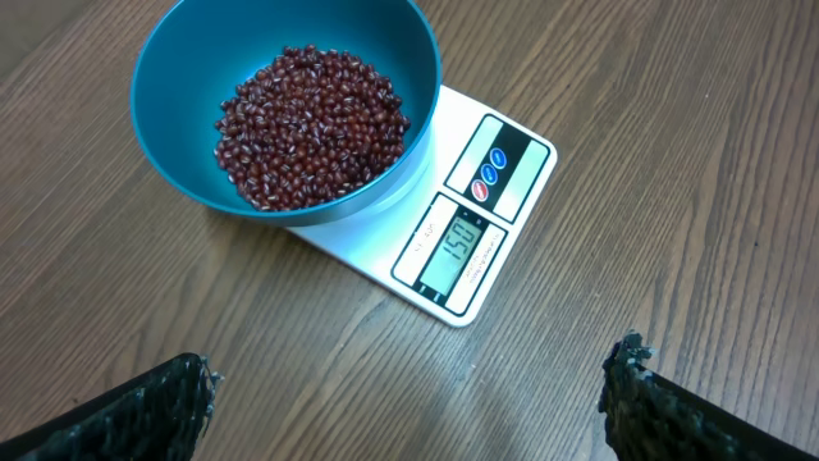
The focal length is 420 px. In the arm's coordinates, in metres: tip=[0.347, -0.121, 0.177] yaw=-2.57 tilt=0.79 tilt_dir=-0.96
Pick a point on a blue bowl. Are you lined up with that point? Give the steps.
Blue bowl: at (218, 39)
Going straight down, the gripper lands at: (419, 378)
Offset right in the picture: about -0.128 m
Offset up in the picture: about 0.202 m
Picture right, in the arm's axes = (cos(yaw), sin(yaw)) = (cos(-2.57), sin(-2.57)) = (-0.841, -0.541)
Picture up, in the arm's axes = (-sin(yaw), cos(yaw)) = (0.541, -0.841)
Move = offset right * picture right + offset up * picture up = -0.128 * (-0.841, -0.541) + 0.202 * (0.541, -0.841) = (0.217, -0.101) m
Goal = tip + move = (0.347, -0.121) + (0.217, -0.101) = (0.564, -0.222) m
Distance to move = sqrt(0.217^2 + (-0.101)^2) = 0.239 m
Lined up (within 0.02 m)? 0.239 >= 0.02, so no
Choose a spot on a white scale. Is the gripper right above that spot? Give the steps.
White scale: at (428, 241)
Going straight down, the gripper lands at: (419, 378)
Offset right in the picture: about 0.005 m
Offset up in the picture: about 0.086 m
Picture right, in the arm's axes = (cos(yaw), sin(yaw)) = (cos(-2.57), sin(-2.57)) = (-0.841, -0.541)
Picture up, in the arm's axes = (-sin(yaw), cos(yaw)) = (0.541, -0.841)
Move = offset right * picture right + offset up * picture up = 0.005 * (-0.841, -0.541) + 0.086 * (0.541, -0.841) = (0.042, -0.075) m
Goal = tip + move = (0.347, -0.121) + (0.042, -0.075) = (0.389, -0.196) m
Distance to move = sqrt(0.042^2 + (-0.075)^2) = 0.086 m
Lined up (within 0.02 m)? 0.086 >= 0.02, so no
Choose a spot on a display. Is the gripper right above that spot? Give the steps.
Display: at (458, 241)
Going straight down, the gripper lands at: (419, 378)
Offset right in the picture: about 0.026 m
Offset up in the picture: about 0.087 m
Picture right, in the arm's axes = (cos(yaw), sin(yaw)) = (cos(-2.57), sin(-2.57)) = (-0.841, -0.541)
Picture up, in the arm's axes = (-sin(yaw), cos(yaw)) = (0.541, -0.841)
Move = offset right * picture right + offset up * picture up = 0.026 * (-0.841, -0.541) + 0.087 * (0.541, -0.841) = (0.025, -0.087) m
Goal = tip + move = (0.347, -0.121) + (0.025, -0.087) = (0.372, -0.208) m
Distance to move = sqrt(0.025^2 + (-0.087)^2) = 0.091 m
Lined up (within 0.02 m)? 0.091 >= 0.02, so no
